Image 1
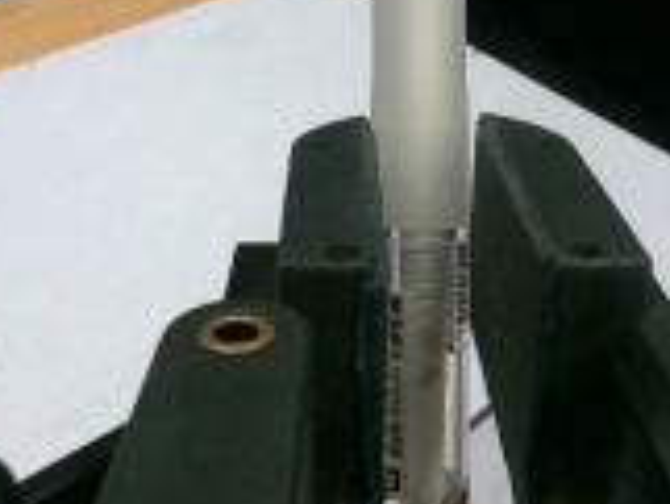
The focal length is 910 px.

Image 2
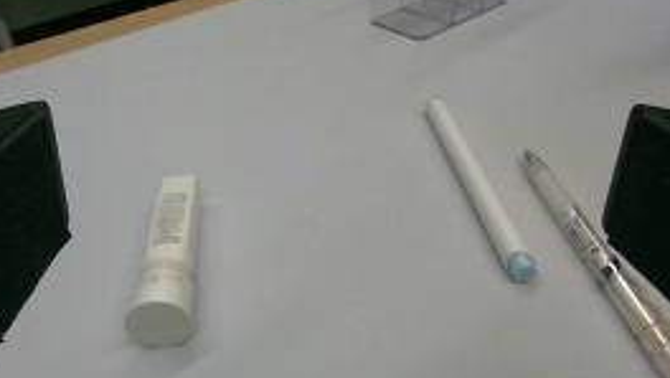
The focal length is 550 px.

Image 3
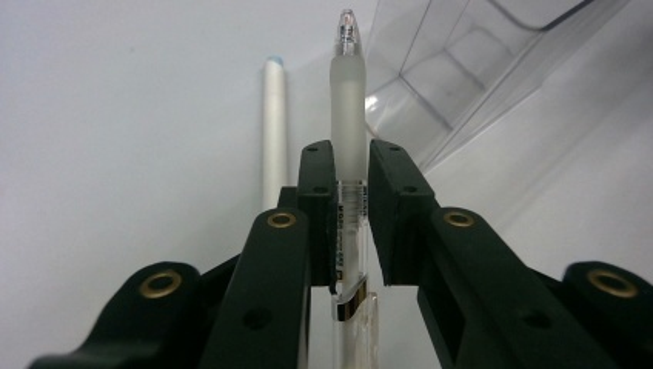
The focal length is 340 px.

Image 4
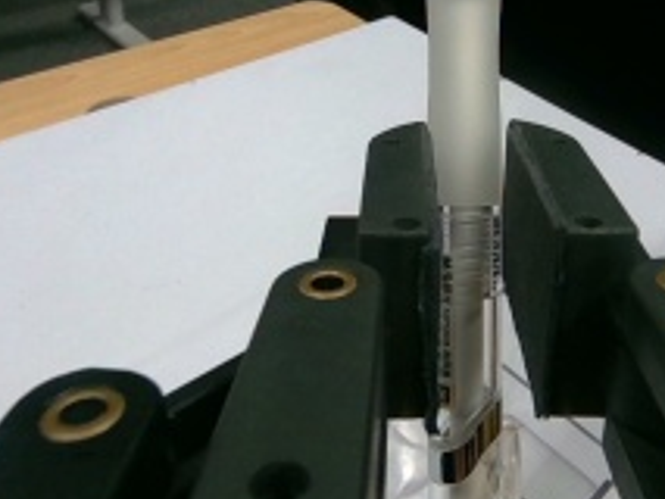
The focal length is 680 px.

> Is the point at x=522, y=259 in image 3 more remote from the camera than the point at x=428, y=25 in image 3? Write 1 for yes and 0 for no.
1
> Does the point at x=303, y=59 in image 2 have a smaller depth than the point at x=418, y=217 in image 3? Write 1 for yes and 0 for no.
0
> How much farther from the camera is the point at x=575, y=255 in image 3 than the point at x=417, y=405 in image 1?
7.7 centimeters
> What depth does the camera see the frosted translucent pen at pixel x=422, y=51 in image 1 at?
11.0 centimeters
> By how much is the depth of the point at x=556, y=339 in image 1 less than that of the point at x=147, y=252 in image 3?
7.7 centimeters
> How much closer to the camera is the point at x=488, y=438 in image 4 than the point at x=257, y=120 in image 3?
9.6 centimeters
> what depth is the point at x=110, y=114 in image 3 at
18.7 centimeters
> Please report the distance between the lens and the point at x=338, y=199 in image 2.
29.7 centimeters
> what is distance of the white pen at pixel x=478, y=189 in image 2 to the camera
28.4 centimeters
